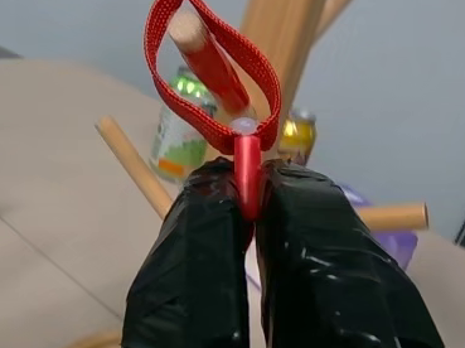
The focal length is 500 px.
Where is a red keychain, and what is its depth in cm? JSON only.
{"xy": [245, 148], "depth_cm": 9.3}
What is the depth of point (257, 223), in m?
0.085
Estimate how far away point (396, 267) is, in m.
0.066
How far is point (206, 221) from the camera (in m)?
0.070
